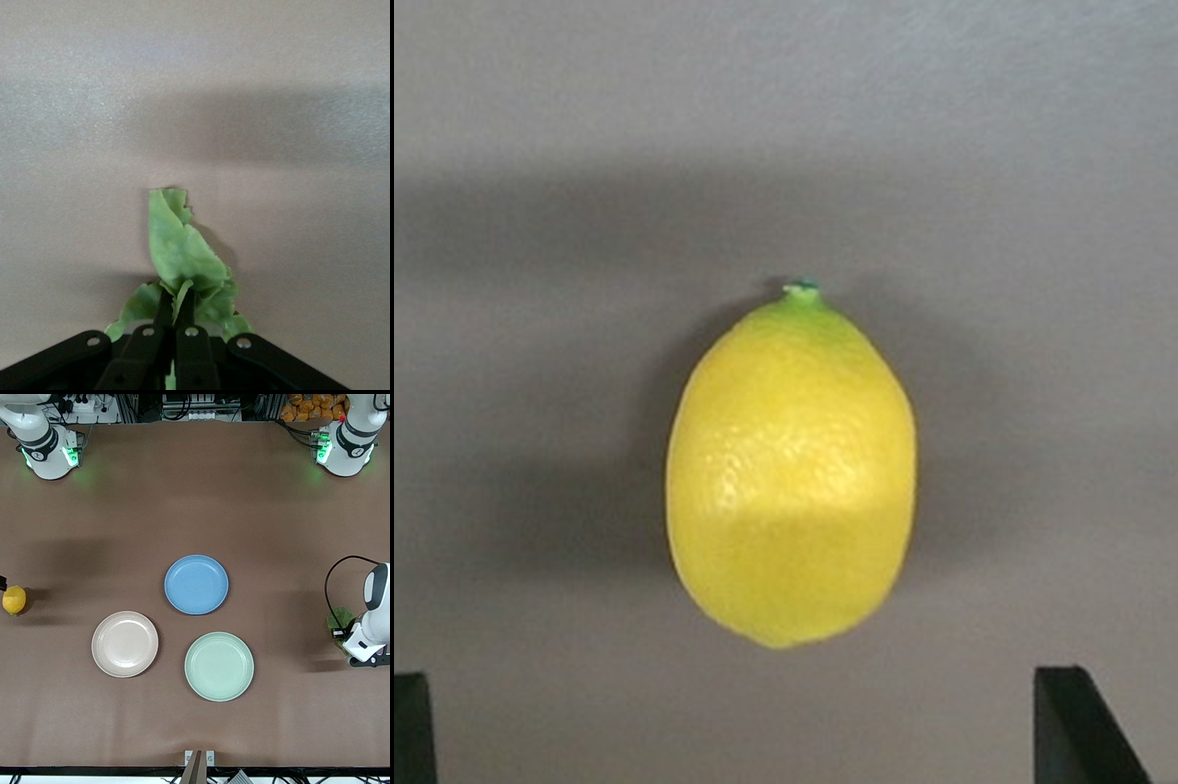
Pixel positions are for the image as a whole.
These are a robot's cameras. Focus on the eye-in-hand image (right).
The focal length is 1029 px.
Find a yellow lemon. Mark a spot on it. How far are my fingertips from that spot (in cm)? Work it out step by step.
Where the fingertips would meet: at (736, 684), depth ≈ 16.4 cm
Yellow lemon: at (792, 472), depth ≈ 22.2 cm
Ahead = object depth − fingertip depth = 22.2 − 16.4 = 5.8 cm
Right of the fingertips ≈ 0.9 cm
Down from the fingertips ≈ -2.5 cm
Distance = √(ahead² + right² + down²) = √(5.8² + 0.9² + (-2.5)²) = 6.4 cm
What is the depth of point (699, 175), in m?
0.274
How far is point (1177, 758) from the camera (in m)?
0.307
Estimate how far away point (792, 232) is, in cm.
27.6
